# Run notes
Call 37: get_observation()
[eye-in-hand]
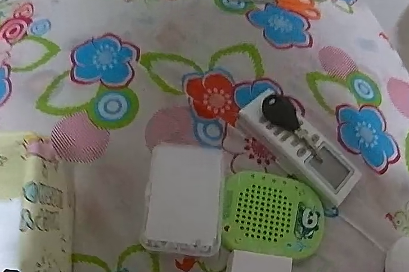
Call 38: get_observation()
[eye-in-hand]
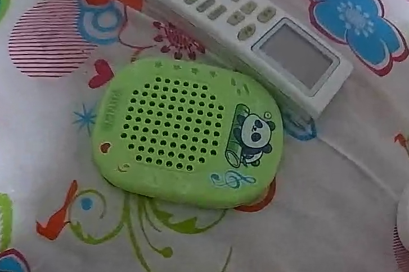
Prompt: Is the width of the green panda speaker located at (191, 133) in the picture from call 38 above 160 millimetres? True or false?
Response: False.

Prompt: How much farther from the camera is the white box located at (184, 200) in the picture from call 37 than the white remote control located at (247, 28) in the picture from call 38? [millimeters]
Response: 87

